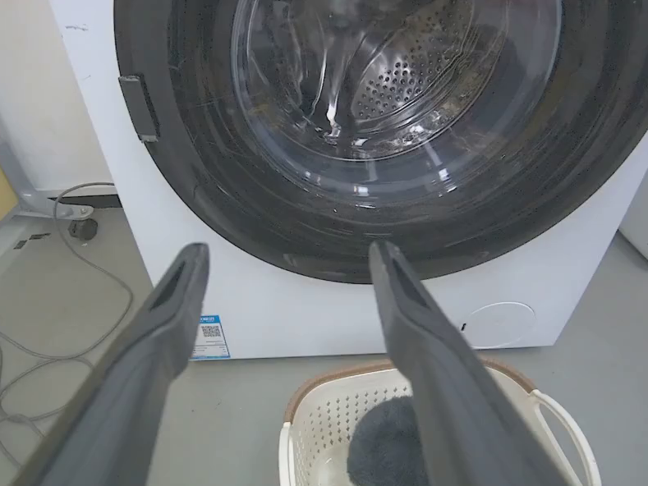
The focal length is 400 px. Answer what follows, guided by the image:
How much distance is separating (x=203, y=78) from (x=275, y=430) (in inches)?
19.19

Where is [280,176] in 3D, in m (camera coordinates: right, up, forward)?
(-0.050, 0.074, 0.444)

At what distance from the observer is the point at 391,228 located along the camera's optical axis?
0.454 metres

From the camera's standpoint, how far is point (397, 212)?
1.502 feet

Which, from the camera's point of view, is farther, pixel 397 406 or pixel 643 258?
pixel 643 258

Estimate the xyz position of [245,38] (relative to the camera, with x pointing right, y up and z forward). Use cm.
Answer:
(-7.4, 19.4, 36.7)

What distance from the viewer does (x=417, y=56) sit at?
0.417 meters

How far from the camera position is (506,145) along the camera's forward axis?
0.424 metres

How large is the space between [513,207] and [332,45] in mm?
256

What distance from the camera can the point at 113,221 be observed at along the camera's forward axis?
103.2 cm

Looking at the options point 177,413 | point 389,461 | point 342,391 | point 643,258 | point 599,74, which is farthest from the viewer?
point 643,258

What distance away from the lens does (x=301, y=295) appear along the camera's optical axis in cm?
56.1

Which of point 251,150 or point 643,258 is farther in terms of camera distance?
point 643,258

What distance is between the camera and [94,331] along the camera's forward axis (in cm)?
74.6

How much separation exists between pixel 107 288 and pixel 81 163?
376 millimetres

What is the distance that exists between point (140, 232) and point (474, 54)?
1.402ft

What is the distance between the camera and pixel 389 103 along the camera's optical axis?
1.464 feet

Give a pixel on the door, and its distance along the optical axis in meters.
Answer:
(614, 84), 0.358 meters
